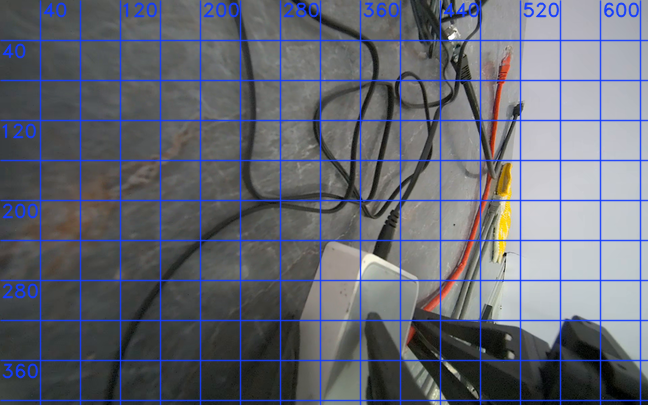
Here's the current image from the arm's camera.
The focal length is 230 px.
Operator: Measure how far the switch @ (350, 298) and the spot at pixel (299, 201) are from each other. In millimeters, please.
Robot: 41 mm.
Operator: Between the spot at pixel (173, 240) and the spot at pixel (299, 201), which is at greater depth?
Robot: The spot at pixel (299, 201).
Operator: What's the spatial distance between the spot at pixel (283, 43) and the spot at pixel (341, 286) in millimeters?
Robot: 88 mm.
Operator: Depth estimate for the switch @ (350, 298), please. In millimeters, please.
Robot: 88 mm.
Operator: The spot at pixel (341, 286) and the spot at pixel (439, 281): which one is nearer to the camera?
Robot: The spot at pixel (341, 286).
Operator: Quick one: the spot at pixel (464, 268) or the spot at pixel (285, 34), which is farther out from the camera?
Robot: The spot at pixel (464, 268).
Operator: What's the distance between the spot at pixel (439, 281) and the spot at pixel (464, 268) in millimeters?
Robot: 98 mm.
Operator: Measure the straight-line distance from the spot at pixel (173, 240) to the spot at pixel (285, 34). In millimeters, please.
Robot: 73 mm.
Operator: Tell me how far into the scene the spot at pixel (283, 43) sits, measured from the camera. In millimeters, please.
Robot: 81 mm.
